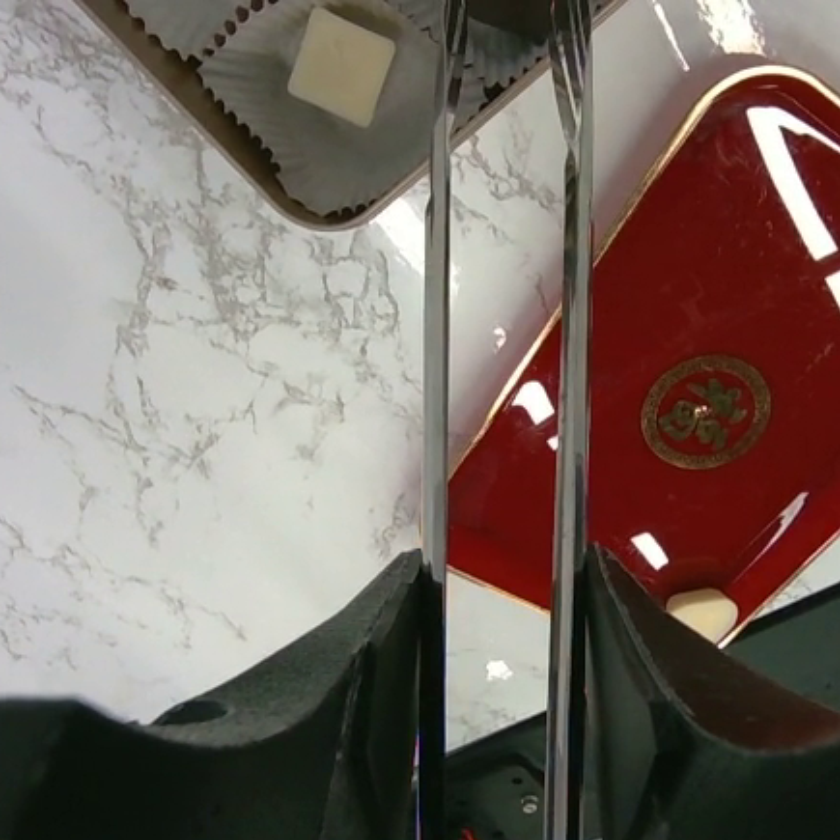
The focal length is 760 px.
Input: How far left or right of the fingertips is the cream-white square at (342, 62) in centimeters? Digits only. Positive means right.
Output: -5.1
Input: Along the approach vector, what's the offset from the TCP to the cream-white square at (342, 62) in centimeters? Digits only.
Output: 16.7
Input: How far off are the gripper fingertips from the red tray at (806, 304) in centimeters? Digits only.
Output: 20.7
